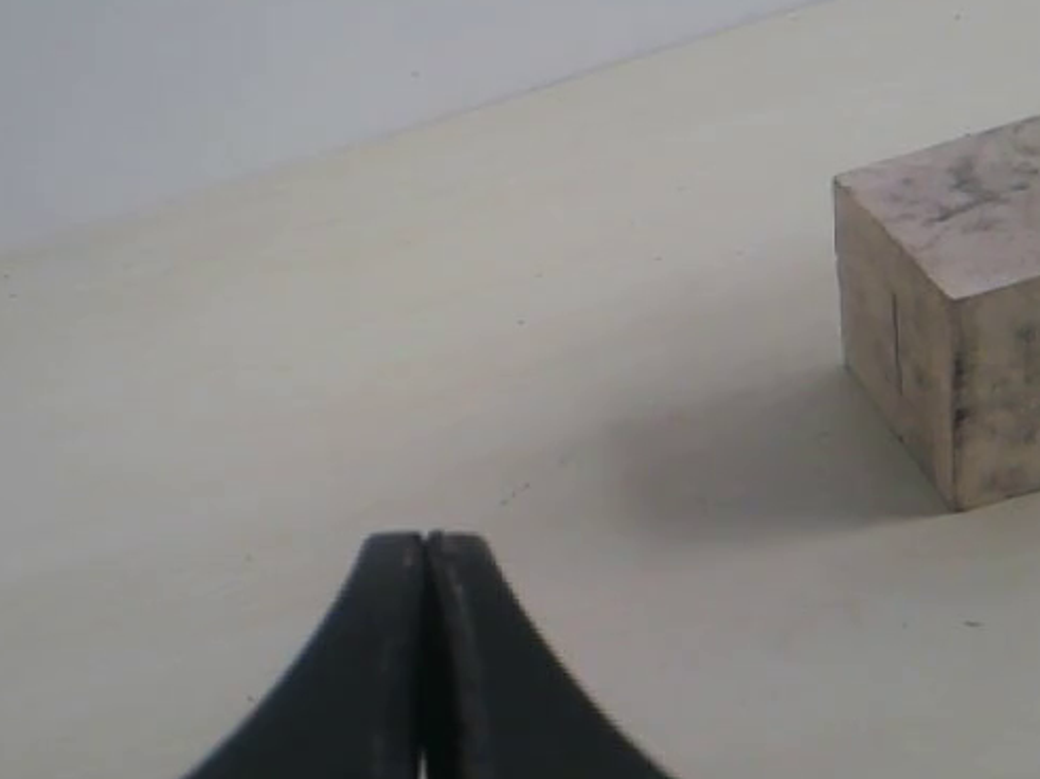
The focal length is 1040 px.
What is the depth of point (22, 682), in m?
0.382
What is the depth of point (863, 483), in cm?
32.8
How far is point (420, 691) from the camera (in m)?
0.096
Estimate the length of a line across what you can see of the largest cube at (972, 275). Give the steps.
True size ≈ 10.9 cm
Opposite edges: (968, 137), (980, 505)
Size in the image = √((980 - 968)² + (505 - 137)²) = 368 px
